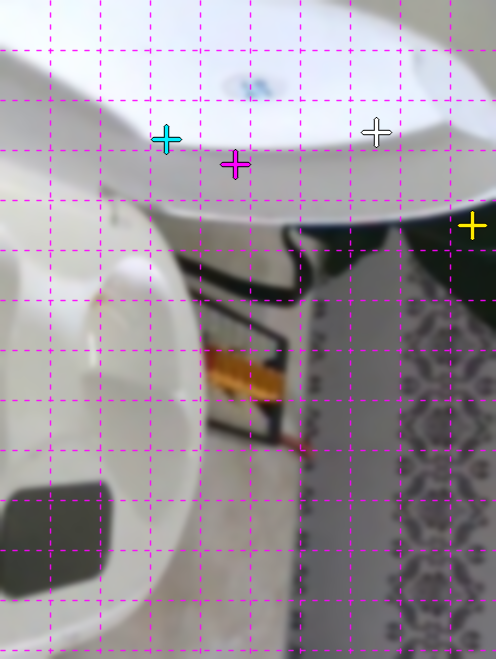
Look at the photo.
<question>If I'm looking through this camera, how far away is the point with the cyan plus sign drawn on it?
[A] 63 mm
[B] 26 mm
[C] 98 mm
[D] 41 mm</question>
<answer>[C] 98 mm</answer>
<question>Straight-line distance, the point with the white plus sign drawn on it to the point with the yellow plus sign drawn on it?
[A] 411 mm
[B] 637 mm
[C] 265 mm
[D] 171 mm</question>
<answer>[D] 171 mm</answer>
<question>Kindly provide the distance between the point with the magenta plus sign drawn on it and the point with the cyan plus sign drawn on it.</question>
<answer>8 mm.</answer>
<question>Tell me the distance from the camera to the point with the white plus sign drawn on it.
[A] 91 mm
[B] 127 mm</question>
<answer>[A] 91 mm</answer>
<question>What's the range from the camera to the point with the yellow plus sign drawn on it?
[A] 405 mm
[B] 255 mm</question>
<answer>[B] 255 mm</answer>
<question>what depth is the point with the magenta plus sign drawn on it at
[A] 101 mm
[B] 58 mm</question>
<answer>[A] 101 mm</answer>
